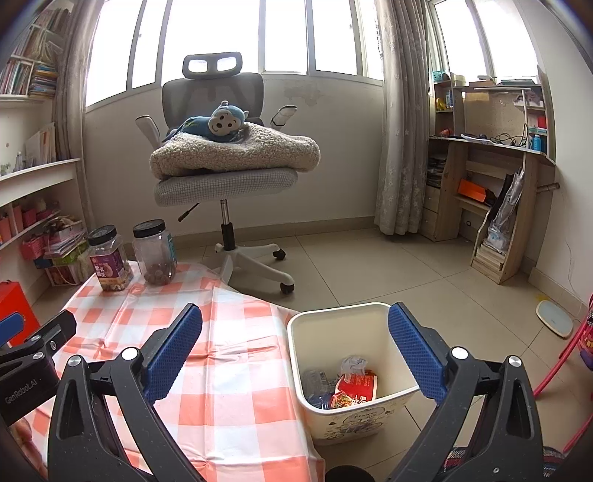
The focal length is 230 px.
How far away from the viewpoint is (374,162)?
1.49 meters

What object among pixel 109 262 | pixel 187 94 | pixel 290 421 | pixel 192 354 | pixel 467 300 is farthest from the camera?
pixel 187 94

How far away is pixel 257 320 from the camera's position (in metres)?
0.43

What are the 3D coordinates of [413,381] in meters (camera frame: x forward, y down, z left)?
(0.322, 0.257, -0.214)

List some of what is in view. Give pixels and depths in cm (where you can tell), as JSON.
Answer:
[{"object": "red snack wrapper", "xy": [357, 386], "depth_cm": 41.1}, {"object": "white trash bin", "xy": [333, 408]}, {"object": "crumpled grey-white wad", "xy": [353, 364], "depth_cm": 48.1}]

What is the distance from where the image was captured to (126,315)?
15.92 inches

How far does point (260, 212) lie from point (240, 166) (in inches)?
31.98

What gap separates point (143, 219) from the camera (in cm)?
124.9

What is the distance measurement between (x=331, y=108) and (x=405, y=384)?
4.866 ft

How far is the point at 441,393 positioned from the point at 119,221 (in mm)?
1687

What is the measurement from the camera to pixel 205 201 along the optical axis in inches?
24.38

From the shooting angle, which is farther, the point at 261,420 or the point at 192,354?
the point at 192,354

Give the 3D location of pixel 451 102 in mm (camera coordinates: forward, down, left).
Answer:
(1218, -1070, -1197)

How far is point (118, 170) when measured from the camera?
1.08 meters

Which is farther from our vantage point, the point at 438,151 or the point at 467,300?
the point at 438,151

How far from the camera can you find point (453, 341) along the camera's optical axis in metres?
0.62

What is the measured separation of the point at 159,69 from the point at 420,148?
173.8cm

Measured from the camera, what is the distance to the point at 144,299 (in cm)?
46.6
